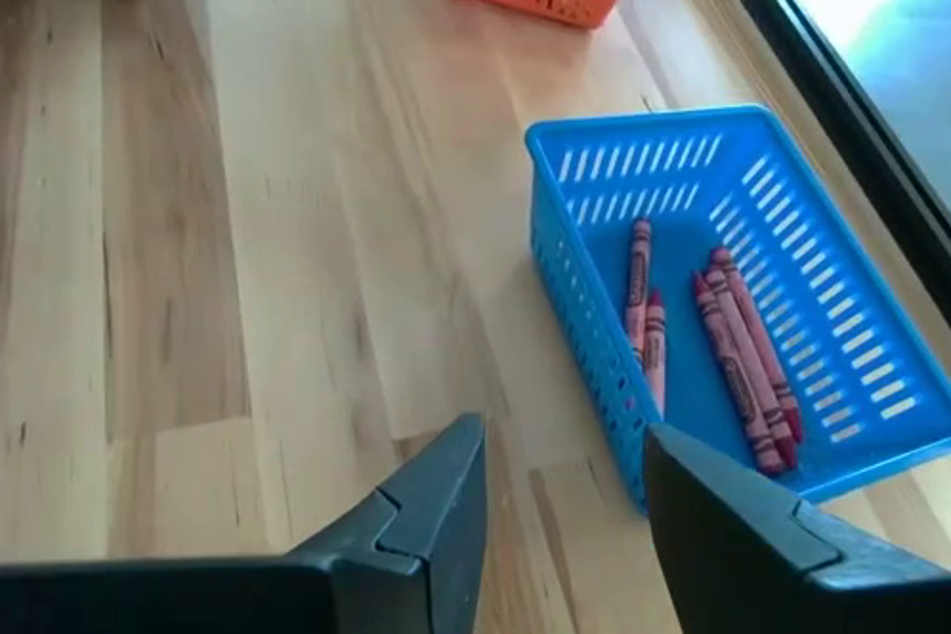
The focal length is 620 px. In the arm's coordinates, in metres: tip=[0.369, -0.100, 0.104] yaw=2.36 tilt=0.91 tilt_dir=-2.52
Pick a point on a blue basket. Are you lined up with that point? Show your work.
Blue basket: at (705, 172)
Where the gripper would land if lowered vertically: (485, 565)
Gap right in the image ≈ 0.088 m
Gap up in the image ≈ 0.163 m
Image right, in the arm's axes = (cos(yaw), sin(yaw)) = (cos(2.36), sin(2.36)) = (-0.710, 0.704)
Image up, in the arm's axes = (-sin(yaw), cos(yaw)) = (-0.704, -0.710)
Move = gap right · image right + gap up · image up = 0.088 · (-0.710, 0.704) + 0.163 · (-0.704, -0.710) = (-0.177, -0.054) m
New position = tip + move = (0.369, -0.100) + (-0.177, -0.054) = (0.192, -0.154) m
Distance to move = √((-0.177)² + (-0.054)²) = 0.185 m
Lined up (within 0.02 m)? 0.185 ≥ 0.02, so no
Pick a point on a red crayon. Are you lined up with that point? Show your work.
Red crayon: at (722, 338)
Where the gripper would land if lowered vertically: (485, 565)
Gap right in the image ≈ 0.094 m
Gap up in the image ≈ 0.092 m
Image right, in the arm's axes = (cos(yaw), sin(yaw)) = (cos(2.36), sin(2.36)) = (-0.710, 0.704)
Image up, in the arm's axes = (-sin(yaw), cos(yaw)) = (-0.704, -0.710)
Move = gap right · image right + gap up · image up = 0.094 · (-0.710, 0.704) + 0.092 · (-0.704, -0.710) = (-0.132, 0.001) m
New position = tip + move = (0.369, -0.100) + (-0.132, 0.001) = (0.237, -0.099) m
Distance to move = √((-0.132)² + 0.001²) = 0.132 m
Lined up (within 0.02 m)? 0.132 ≥ 0.02, so no
